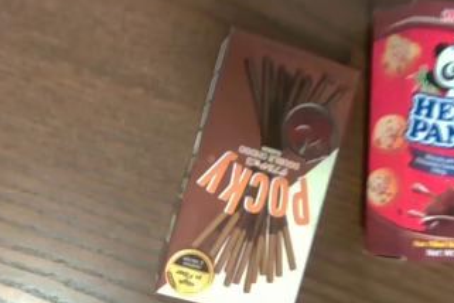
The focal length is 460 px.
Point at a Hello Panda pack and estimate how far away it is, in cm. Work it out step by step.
Position in the image: (439, 102)
Edge pixels: (432, 259), (444, 2)
Size in pixels = sqrt((444 - 432)^2 + (259 - 2)^2) = 257 px
Actual size: about 13.9 cm
Distance = focal length * actual size / size in pixels = 460 * 13.9 / 257 = 24.9 cm
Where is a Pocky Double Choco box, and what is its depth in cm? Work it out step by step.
Position in the image: (276, 109)
Edge pixels: (192, 159), (322, 197)
Size in pixels = sqrt((322 - 192)^2 + (197 - 159)^2) = 135 px
Actual size: about 7.6 cm
Distance = focal length * actual size / size in pixels = 460 * 7.6 / 135 = 25.9 cm
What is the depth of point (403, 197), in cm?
24.6
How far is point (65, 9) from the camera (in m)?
0.261
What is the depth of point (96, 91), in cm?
26.4
